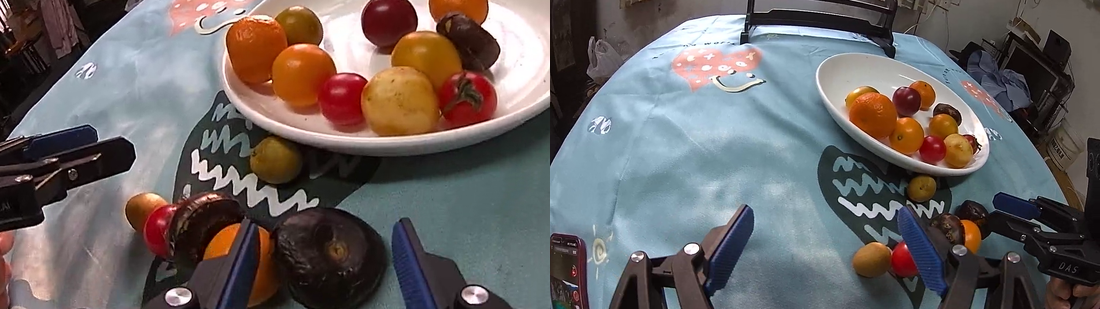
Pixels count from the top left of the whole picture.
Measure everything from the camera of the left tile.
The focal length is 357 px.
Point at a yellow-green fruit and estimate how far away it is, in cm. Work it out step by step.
Location: (276, 160)
Edges: (258, 143), (294, 179)
Apparent size = sqrt((294 - 258)^2 + (179 - 143)^2) = 51 px
True size ≈ 2.7 cm
Distance = focal length * true size / apparent size = 357 * 2.7 / 51 = 18.9 cm
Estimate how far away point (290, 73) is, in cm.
20.2
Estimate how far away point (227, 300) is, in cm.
8.0
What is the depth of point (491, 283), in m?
0.125
